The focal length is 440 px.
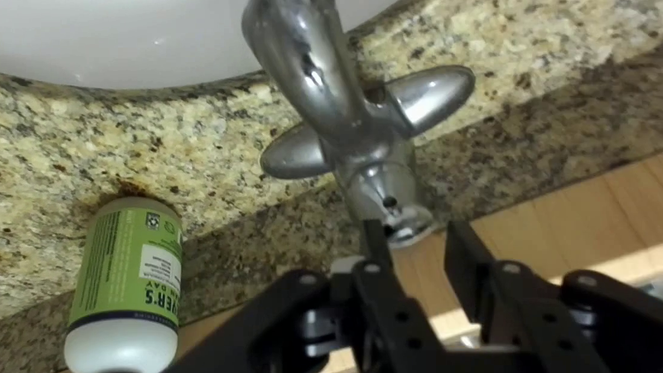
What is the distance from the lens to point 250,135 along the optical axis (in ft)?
0.965

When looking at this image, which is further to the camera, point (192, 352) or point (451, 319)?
point (451, 319)

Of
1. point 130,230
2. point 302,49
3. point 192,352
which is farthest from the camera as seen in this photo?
point 130,230

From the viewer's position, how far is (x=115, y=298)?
27.2 centimetres

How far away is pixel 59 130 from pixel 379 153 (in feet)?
0.645

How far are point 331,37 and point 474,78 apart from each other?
135 millimetres

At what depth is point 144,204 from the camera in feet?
1.050

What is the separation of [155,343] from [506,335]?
0.231 meters

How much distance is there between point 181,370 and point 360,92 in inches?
5.63

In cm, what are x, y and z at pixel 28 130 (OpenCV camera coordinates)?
(-18.2, -3.4, 27.1)

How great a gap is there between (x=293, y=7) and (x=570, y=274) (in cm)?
12.9

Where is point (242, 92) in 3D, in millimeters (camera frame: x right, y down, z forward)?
(-53, -57, 268)

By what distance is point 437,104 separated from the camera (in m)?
0.275

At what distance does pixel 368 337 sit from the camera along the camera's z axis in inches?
4.05

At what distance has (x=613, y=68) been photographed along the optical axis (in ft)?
0.961

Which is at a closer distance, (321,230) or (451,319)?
(451,319)

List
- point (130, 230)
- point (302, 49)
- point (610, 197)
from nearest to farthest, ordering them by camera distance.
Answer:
point (302, 49) < point (610, 197) < point (130, 230)

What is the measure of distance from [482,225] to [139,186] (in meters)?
0.238

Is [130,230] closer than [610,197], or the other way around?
[610,197]

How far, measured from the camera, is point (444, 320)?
257mm

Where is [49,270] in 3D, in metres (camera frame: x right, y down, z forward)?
(-0.243, 0.073, 0.385)

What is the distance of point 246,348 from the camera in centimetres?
9.2

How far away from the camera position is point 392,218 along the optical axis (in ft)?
0.762
